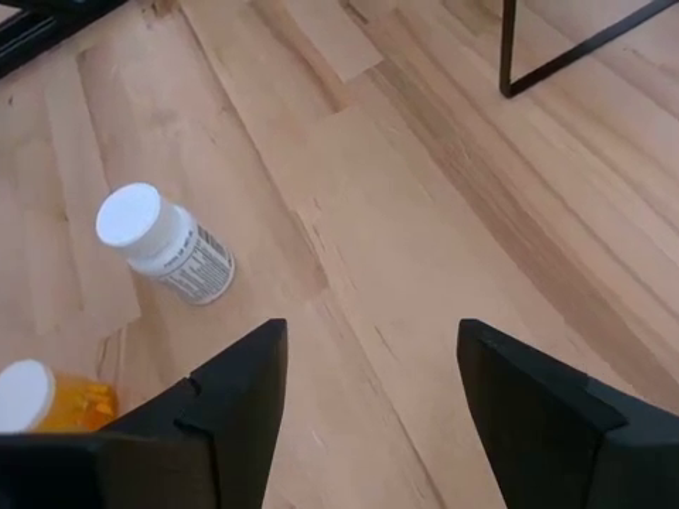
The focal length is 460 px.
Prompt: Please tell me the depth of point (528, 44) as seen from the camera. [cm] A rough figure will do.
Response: 37 cm.

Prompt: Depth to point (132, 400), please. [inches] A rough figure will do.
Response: 13 in.

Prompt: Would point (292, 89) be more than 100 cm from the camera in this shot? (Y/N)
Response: N.

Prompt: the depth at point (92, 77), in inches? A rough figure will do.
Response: 20 in.

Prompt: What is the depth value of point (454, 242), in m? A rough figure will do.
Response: 0.31 m.

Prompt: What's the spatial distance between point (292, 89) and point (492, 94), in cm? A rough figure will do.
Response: 17 cm.

